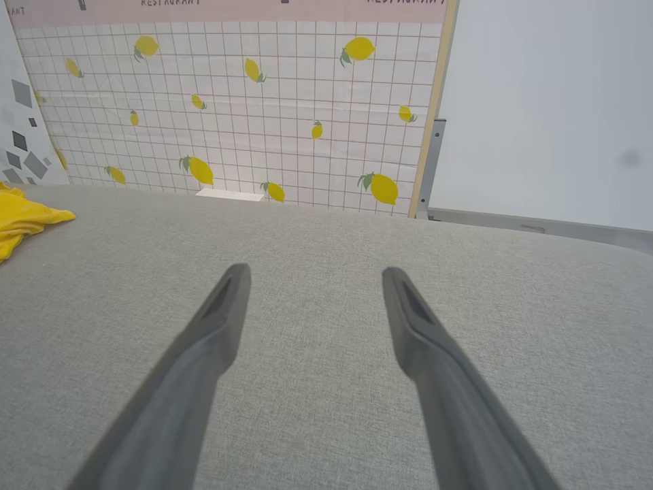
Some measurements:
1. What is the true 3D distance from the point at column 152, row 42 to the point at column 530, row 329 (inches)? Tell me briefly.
About 42.3 in.
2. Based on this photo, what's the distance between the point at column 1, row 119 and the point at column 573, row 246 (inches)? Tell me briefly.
65.4 in
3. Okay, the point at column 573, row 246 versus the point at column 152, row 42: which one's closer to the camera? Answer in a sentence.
The point at column 573, row 246 is nearer the lens.
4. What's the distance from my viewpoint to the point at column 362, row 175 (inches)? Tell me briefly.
Close to 38.6 in.
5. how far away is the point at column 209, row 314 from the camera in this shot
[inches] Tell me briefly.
Depth: 3.4 in.
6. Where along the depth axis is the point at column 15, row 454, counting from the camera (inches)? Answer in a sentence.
The point at column 15, row 454 sits about 8.1 in away.
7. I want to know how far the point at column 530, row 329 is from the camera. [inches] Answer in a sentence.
It's about 12.5 in away.
